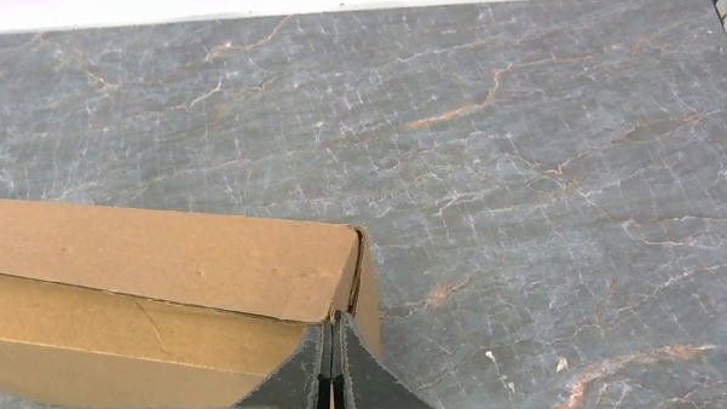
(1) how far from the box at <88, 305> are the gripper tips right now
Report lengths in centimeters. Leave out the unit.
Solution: 9
